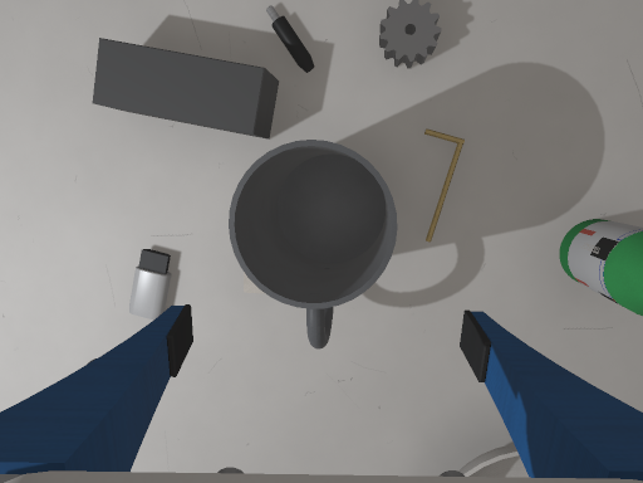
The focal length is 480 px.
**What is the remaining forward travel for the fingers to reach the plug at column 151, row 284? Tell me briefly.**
189 millimeters or so.

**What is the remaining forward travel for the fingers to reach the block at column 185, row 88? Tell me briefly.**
176 millimeters or so.

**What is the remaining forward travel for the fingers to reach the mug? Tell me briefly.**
191 millimeters or so.

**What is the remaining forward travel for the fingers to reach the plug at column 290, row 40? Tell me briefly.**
209 millimeters or so.

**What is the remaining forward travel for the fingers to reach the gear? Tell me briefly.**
190 millimeters or so.

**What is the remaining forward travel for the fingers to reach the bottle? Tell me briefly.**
109 millimeters or so.

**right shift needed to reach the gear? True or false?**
True

